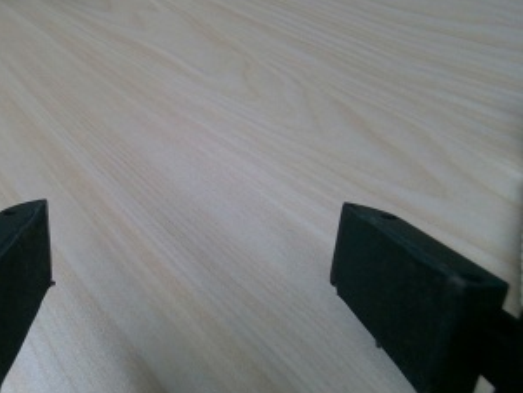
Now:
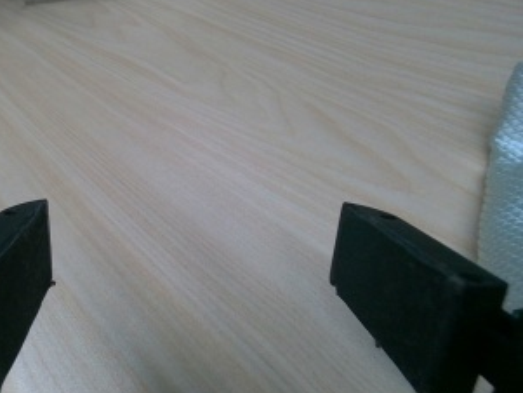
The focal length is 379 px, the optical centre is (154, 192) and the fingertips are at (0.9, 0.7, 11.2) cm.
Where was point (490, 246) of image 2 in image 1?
out of view
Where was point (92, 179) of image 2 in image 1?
[110, 172]
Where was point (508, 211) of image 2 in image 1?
out of view
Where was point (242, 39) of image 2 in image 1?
[267, 29]
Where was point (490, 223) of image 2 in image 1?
out of view
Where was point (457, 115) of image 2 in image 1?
[496, 119]
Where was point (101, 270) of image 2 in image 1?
[119, 268]
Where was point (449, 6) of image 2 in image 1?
[487, 1]
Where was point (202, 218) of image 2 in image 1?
[225, 217]
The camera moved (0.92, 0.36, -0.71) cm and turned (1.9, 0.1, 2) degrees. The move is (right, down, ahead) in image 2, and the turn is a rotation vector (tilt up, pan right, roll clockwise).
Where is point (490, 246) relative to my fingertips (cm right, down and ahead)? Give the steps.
In image 1: out of view, so can't triangulate
Depth by eye ~ 12.8 cm
Right of the camera ~ 11.5 cm
Down from the camera ~ 1.8 cm
From the fingertips = (right, down, depth) - fingertips = (11.5, 1.8, 12.8) - (0.9, 0.7, 11.2) = (10.6, 1.1, 1.6) cm
If I closed now, would that point be between the fingertips? no
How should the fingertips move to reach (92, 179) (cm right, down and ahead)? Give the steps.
In image 1: (110, 172)
Lens distortion: small
With the camera's turn undone = (110, 172) rotated by (-1.9, -0.1, -2) degrees = (109, 186)
Disparity in x = 109 - 92 = 17 px
Pixels from centre = 109 - 154 = -45 px
Depth = (focal length * move right - pixels from centre * move ahead) / disparity = (379 * 0.92 - (-45) * (-0.71)) / 17 = (348.68 - 31.95) / 17 = 316.73 / 17 = 18.6 cm
Right of the camera = (x - centre x) * depth / focal length = (92 - 154) * 18.6 / 379 = -3.0 cm
Down from the camera = (y - centre y) * depth / focal length = (179 - 192) * 18.6 / 379 = -0.6 cm
From the fingertips = (right, down, depth) - fingertips = (-3.0, -0.6, 18.6) - (0.9, 0.7, 11.2) = (-3.9, -1.3, 7.4) cm
If I closed now, would that point be between the fingertips? no
